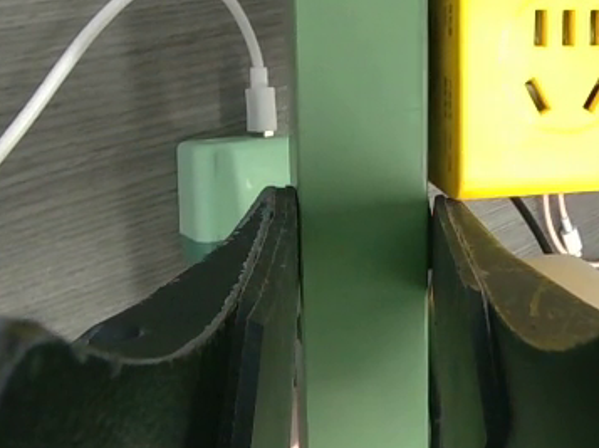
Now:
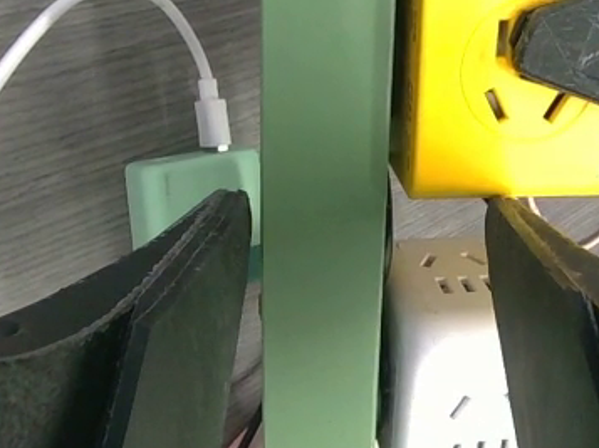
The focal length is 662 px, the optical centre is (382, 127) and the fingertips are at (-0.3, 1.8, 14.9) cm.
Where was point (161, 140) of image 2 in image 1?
[213, 122]
